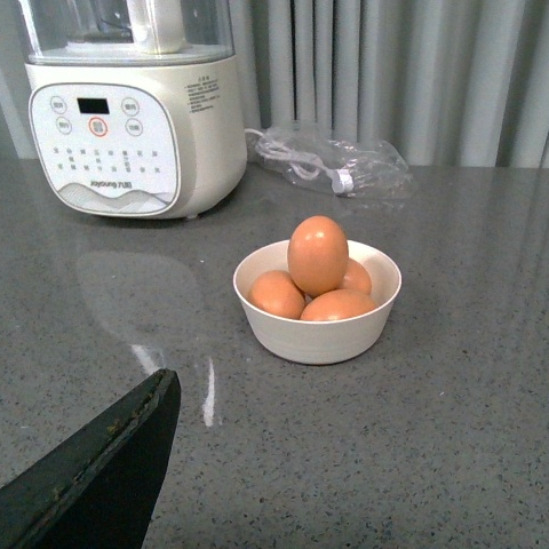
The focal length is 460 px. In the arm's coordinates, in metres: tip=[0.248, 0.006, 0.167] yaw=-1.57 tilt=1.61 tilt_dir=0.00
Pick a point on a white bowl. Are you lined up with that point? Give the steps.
White bowl: at (317, 334)
Going straight down, the gripper lands: below the picture
Error right in the picture ≈ -0.012 m
Error up in the picture ≈ 0.162 m
Picture right, in the arm's axes = (cos(yaw), sin(yaw)) = (cos(-1.57), sin(-1.57)) = (0.001, -1.000)
Picture up, in the arm's axes = (-sin(yaw), cos(yaw)) = (1.000, 0.001)
Move = error right × picture right + error up × picture up = -0.012 × (0.001, -1.000) + 0.162 × (1.000, 0.001) = (0.162, 0.012) m
Goal = tip + move = (0.248, 0.006) + (0.162, 0.012) = (0.410, 0.018) m
Length of the move = √(0.162² + 0.012²) = 0.162 m
Lined up (within 0.02 m)? 0.162 ≥ 0.02, so no
